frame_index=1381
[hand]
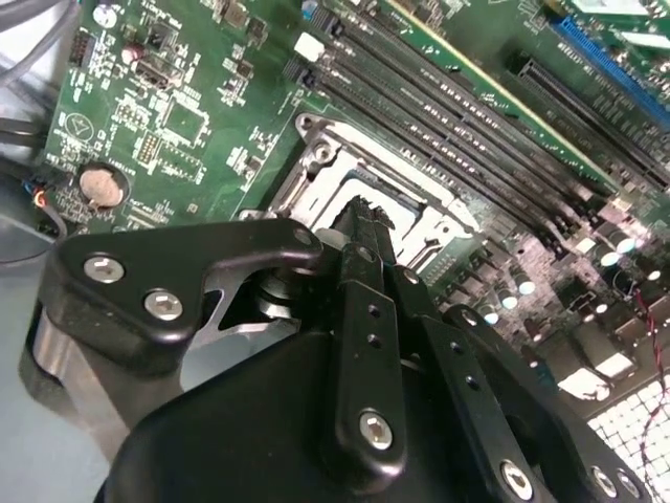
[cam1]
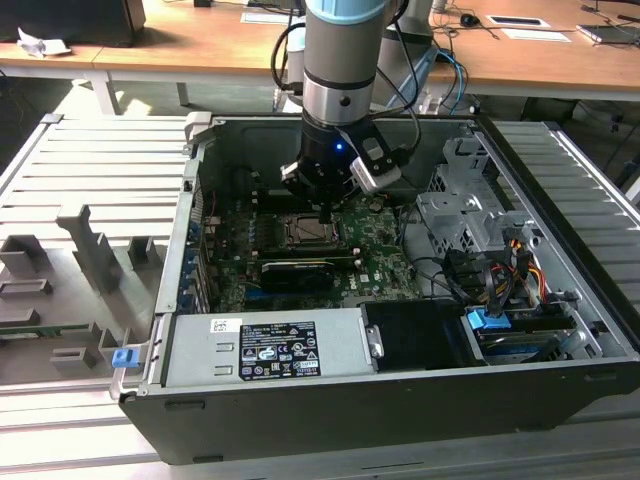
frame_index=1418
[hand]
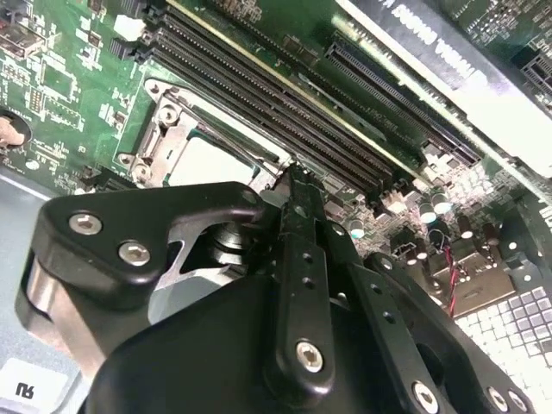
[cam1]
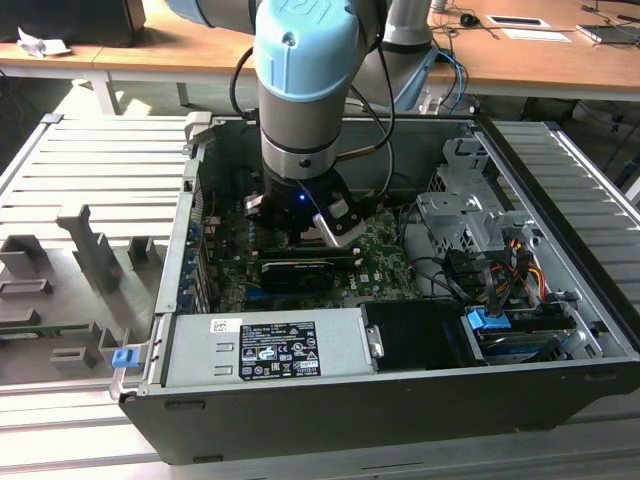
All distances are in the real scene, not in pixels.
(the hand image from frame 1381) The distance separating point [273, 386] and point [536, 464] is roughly 5.9 cm.
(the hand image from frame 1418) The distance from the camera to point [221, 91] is 16.3 cm.
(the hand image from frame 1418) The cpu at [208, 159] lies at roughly 18.6 cm from the camera.
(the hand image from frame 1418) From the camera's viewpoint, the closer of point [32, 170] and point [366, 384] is point [366, 384].
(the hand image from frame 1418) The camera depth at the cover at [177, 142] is 18.3 cm.
